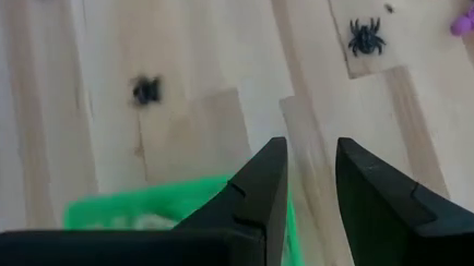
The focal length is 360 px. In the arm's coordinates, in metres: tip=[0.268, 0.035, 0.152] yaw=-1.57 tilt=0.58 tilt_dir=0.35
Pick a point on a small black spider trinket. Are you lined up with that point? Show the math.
Small black spider trinket: pixel (147, 85)
Going straight down, the gripper lands at: (343, 160)
Error right in the image ≈ -0.159 m
Error up in the image ≈ 0.060 m
Image right, in the arm's axes = (cos(yaw), sin(yaw)) = (cos(-1.57), sin(-1.57)) = (0.001, -1.000)
Image up, in the arm's axes = (-sin(yaw), cos(yaw)) = (1.000, 0.001)
Move = error right × image right + error up × image up = -0.159 × (0.001, -1.000) + 0.060 × (1.000, 0.001) = (0.060, 0.159) m
New position = tip + move = (0.268, 0.035) + (0.060, 0.159) = (0.328, 0.194) m
Length of the move = √(0.060² + 0.159²) = 0.170 m
Lined up (within 0.02 m)? 0.170 ≥ 0.02, so no
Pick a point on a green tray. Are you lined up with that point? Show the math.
Green tray: pixel (108, 213)
Going straight down, the gripper lands at: (343, 160)
Error right in the image ≈ -0.164 m
Error up in the image ≈ -0.039 m
Image right, in the arm's axes = (cos(yaw), sin(yaw)) = (cos(-1.57), sin(-1.57)) = (0.001, -1.000)
Image up, in the arm's axes = (-sin(yaw), cos(yaw)) = (1.000, 0.001)
Move = error right × image right + error up × image up = -0.164 × (0.001, -1.000) + (-0.039) × (1.000, 0.001) = (-0.039, 0.164) m
New position = tip + move = (0.268, 0.035) + (-0.039, 0.164) = (0.229, 0.199) m
Length of the move = √((-0.039)² + 0.164²) = 0.169 m
Lined up (within 0.02 m)? 0.169 ≥ 0.02, so no
